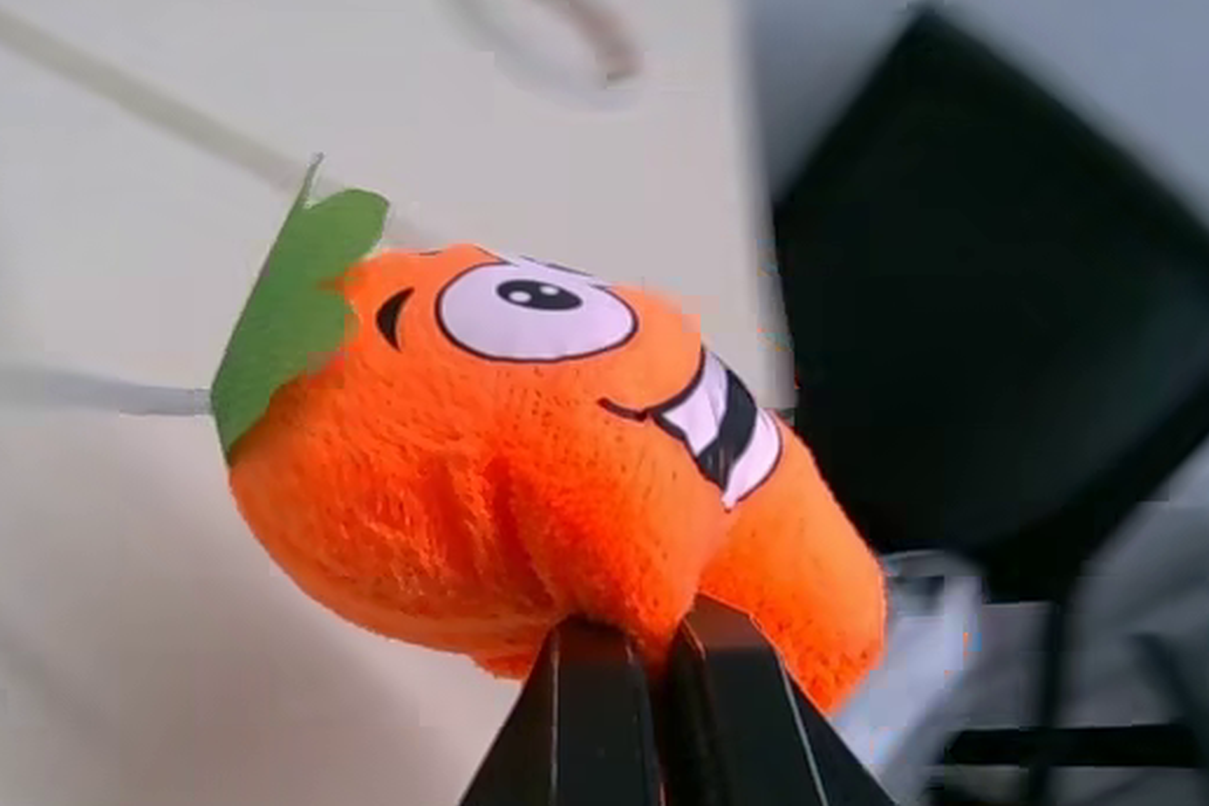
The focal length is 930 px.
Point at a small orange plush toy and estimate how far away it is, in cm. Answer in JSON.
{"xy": [488, 446], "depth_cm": 9.7}
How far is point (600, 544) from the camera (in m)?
0.088
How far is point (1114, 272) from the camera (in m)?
0.810
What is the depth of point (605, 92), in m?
0.479
